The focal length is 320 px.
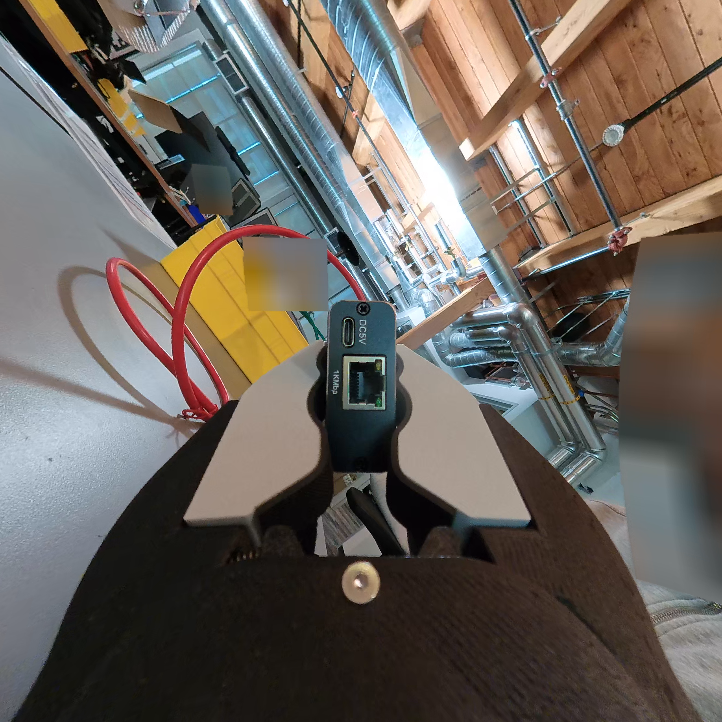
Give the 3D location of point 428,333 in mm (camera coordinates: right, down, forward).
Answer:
(700, -279, 3229)

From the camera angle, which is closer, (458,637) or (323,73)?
(458,637)

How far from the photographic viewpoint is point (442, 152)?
2.607m

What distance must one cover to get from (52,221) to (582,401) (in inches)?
134.69

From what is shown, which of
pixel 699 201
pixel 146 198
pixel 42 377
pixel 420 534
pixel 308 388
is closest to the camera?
pixel 420 534

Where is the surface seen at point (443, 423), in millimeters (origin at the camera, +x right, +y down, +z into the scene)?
(22, 17, 84)

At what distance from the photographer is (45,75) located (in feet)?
5.941

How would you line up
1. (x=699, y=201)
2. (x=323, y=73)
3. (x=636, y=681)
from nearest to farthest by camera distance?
(x=636, y=681)
(x=699, y=201)
(x=323, y=73)

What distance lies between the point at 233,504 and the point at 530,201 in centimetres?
377.1

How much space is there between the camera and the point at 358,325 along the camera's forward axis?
10.1 cm

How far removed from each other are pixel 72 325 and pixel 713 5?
9.581ft

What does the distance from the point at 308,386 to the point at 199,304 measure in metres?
0.417

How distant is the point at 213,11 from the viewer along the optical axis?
484.6cm

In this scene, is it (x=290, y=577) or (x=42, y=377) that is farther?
(x=42, y=377)

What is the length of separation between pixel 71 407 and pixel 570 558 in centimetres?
16.6

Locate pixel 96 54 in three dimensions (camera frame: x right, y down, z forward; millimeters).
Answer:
(-1723, -2005, 2143)

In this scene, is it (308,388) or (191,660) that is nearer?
(191,660)

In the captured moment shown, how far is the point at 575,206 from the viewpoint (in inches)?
107.22

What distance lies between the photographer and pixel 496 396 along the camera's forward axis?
384.2 centimetres

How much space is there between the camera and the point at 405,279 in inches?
193.33

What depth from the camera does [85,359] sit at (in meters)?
0.154

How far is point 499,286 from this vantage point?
9.537 ft
